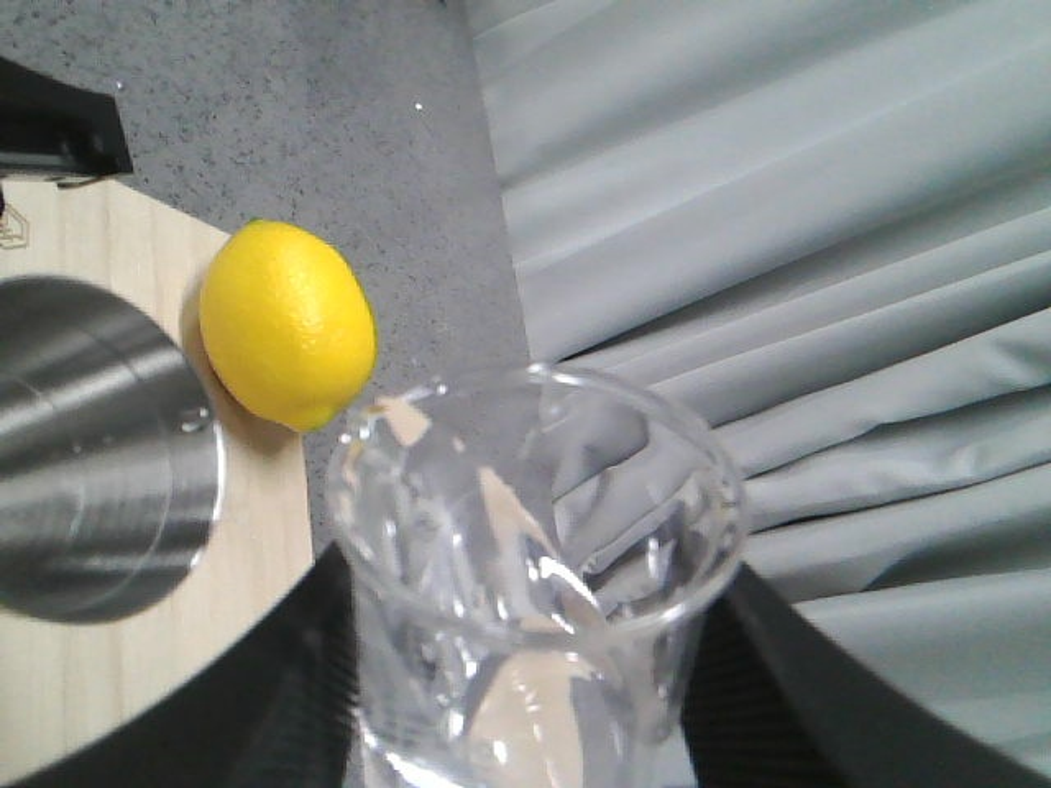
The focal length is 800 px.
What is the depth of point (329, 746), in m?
0.090
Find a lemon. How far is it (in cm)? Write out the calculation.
Location: (286, 316)
Opposite edges: (217, 256), (356, 394)
Apparent size = √((356 - 217)² + (394 - 256)²) = 196 px
Physical size ≈ 7.5 cm
Depth = focal length · physical size / apparent size = 800 · 7.5 / 196 = 30.6 cm
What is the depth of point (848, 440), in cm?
56.3
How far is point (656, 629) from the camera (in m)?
0.082
